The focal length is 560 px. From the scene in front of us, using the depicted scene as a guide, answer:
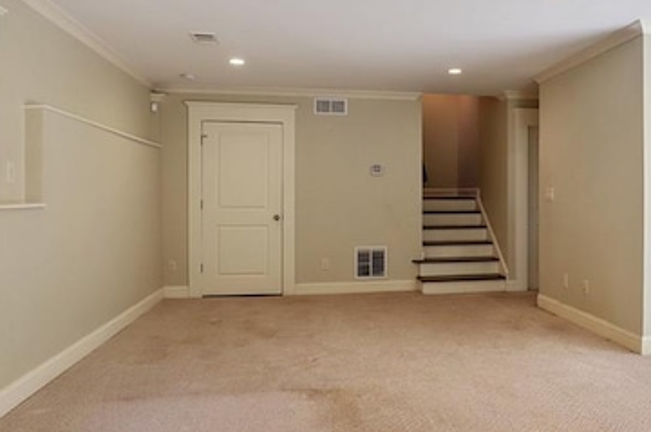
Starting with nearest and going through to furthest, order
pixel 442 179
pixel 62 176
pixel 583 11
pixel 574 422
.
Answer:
1. pixel 574 422
2. pixel 583 11
3. pixel 62 176
4. pixel 442 179

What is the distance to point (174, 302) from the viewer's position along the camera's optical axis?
616 centimetres

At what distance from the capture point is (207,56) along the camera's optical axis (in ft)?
16.0

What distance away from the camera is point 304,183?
6406mm

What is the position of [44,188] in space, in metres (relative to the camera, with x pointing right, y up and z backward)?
(-1.60, 0.17, -3.60)

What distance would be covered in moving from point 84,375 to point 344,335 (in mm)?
1782

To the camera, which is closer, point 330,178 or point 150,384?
point 150,384

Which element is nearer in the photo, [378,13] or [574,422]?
[574,422]

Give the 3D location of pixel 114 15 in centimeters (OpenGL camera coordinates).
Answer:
(-130, 129, -381)

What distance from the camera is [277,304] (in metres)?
5.87

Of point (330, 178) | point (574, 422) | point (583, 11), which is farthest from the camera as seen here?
point (330, 178)

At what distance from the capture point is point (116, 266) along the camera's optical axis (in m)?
4.93

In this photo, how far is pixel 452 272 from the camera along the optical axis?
645cm

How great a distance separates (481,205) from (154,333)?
4.42 metres

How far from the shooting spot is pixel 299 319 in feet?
16.9

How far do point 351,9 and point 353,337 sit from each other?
245cm

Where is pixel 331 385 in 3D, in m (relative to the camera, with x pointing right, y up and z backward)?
(0.06, -1.00, -3.35)

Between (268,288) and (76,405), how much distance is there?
326 cm

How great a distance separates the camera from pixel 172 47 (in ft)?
15.1

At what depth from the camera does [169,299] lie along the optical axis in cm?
636

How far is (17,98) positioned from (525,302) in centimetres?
454

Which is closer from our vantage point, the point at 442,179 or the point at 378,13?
the point at 378,13

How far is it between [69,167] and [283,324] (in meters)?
2.06
